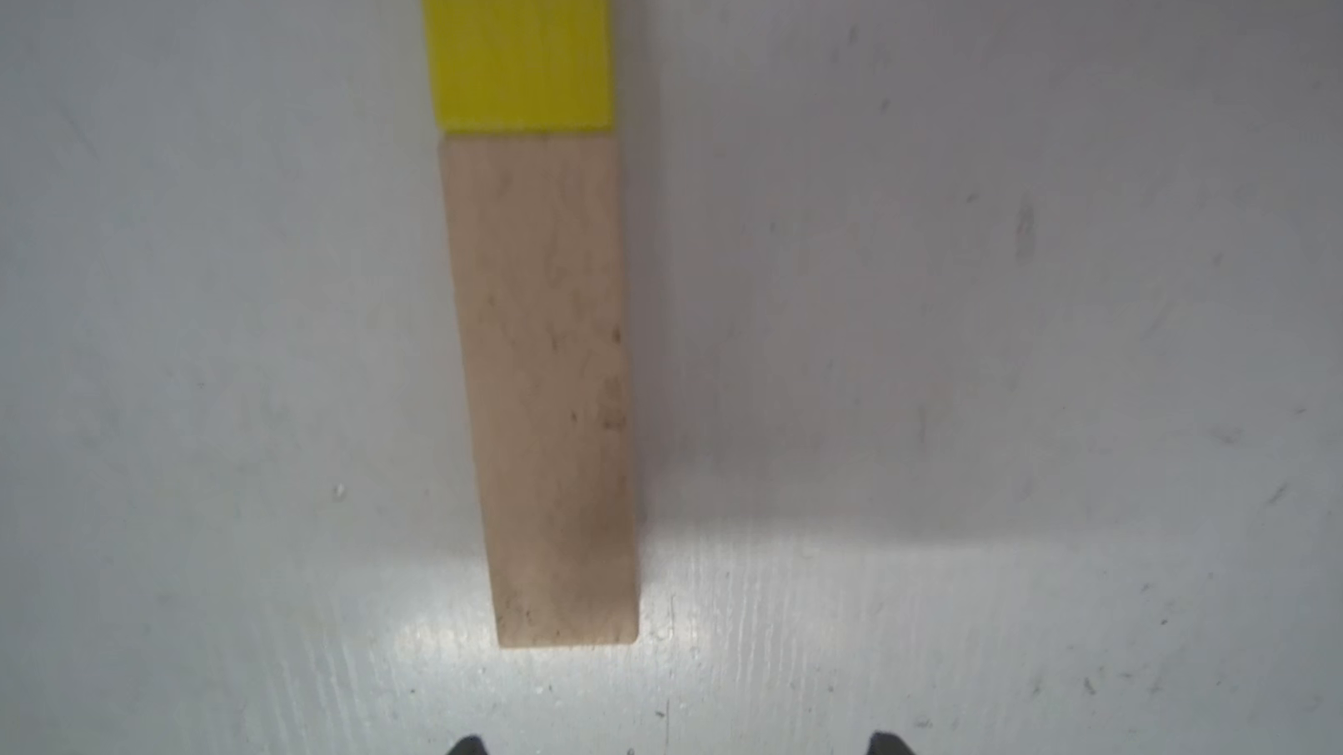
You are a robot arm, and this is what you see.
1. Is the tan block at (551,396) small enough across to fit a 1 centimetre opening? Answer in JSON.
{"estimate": false}
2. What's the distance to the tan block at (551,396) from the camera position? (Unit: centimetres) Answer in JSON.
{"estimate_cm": 10.1}
